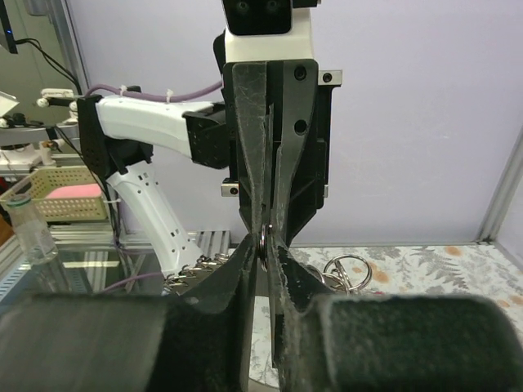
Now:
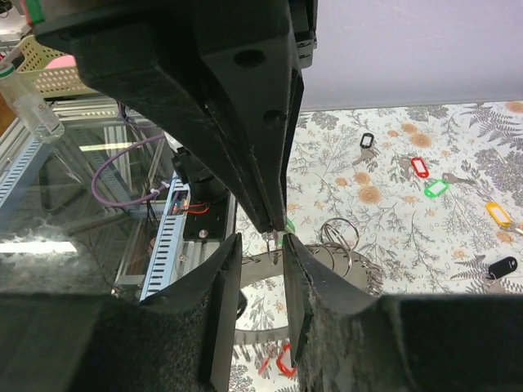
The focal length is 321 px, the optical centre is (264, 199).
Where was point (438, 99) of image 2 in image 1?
[391, 240]
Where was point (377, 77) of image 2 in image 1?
[341, 221]
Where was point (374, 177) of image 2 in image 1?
hidden
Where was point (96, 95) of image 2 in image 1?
[93, 222]
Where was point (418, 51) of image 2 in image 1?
[371, 204]
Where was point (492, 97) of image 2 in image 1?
[434, 241]
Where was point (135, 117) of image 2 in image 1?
[126, 244]
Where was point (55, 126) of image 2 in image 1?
[50, 250]
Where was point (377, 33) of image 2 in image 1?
[339, 190]
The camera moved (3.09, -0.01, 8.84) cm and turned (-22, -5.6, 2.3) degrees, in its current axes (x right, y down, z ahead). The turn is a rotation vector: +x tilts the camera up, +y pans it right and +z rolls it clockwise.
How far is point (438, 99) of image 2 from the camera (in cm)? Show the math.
Match in image 1: (391, 240)
Lens distortion: small
Without the rotation = (391, 240) rotated by (22, 5.6, -2.3) degrees = (433, 107)
Disparity in y = 107 − 99 = 8 px, too small to triangulate
Depth ≈ 76.4 cm
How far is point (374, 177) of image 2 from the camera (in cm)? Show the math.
Match in image 1: hidden, so can't triangulate
Depth ≈ 58.3 cm
